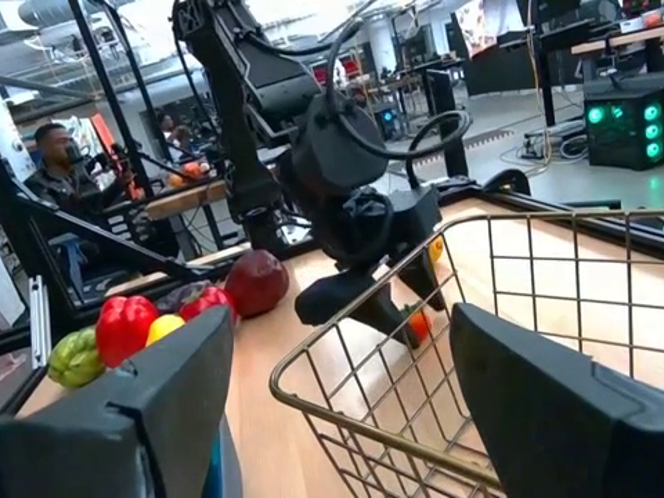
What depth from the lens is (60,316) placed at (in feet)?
2.28

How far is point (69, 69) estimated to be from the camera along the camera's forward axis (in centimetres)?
397.0

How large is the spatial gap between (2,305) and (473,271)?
11.624ft

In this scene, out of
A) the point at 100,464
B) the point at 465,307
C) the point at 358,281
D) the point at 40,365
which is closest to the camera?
the point at 100,464

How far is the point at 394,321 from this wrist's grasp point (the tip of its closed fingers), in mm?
304

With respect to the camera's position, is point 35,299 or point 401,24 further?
point 401,24

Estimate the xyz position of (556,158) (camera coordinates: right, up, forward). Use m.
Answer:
(1.853, 0.750, 3.833)

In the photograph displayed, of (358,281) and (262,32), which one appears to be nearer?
(358,281)

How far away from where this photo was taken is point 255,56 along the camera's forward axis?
432 mm

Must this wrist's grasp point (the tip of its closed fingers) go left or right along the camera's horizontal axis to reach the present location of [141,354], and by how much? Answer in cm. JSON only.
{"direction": "left", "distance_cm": 3.5}

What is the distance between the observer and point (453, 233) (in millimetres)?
662

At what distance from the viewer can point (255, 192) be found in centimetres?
70.5

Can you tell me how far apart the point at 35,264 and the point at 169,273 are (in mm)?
209

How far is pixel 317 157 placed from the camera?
333 mm

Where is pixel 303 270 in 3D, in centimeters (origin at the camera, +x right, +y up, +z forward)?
(-4.4, -3.2, 67.8)

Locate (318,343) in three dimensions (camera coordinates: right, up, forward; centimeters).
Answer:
(-1.4, -9.9, 47.1)

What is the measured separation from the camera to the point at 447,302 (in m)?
0.48

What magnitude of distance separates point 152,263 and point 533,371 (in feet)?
2.40

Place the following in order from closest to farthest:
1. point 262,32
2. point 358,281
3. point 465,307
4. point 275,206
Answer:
point 465,307
point 358,281
point 262,32
point 275,206

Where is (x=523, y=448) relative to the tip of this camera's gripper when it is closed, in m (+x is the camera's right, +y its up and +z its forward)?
(0.031, -0.016, -0.029)

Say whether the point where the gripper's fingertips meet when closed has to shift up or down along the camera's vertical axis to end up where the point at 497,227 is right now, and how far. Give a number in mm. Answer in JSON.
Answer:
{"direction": "up", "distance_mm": 48}

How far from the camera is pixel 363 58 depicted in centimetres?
445.8

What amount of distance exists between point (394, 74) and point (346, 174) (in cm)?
448.6

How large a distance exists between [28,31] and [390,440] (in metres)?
4.92

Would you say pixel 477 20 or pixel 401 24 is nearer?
pixel 477 20

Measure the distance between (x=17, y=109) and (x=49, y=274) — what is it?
4.23 meters

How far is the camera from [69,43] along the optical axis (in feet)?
12.81
